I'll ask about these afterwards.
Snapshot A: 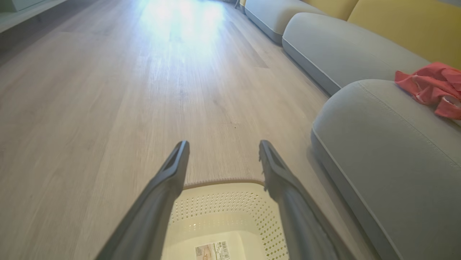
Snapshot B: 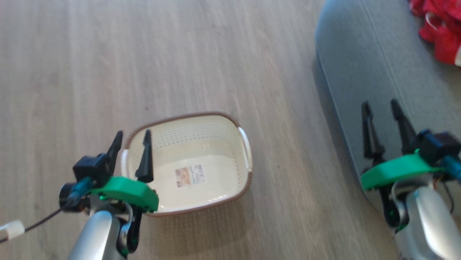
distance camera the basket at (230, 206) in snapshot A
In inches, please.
roughly 18.8 inches
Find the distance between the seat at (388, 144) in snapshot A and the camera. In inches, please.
roughly 16.7 inches
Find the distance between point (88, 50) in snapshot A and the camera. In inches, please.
roughly 40.4 inches
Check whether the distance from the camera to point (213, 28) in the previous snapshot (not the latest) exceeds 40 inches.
yes
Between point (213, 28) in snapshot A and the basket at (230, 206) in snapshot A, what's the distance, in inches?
roughly 69.4 inches
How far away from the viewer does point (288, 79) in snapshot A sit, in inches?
roughly 48.4 inches
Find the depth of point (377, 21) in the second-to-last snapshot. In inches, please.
roughly 53.7 inches
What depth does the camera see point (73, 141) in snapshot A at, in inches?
roughly 23.1 inches
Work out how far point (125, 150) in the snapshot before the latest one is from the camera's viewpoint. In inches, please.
roughly 23.6 inches
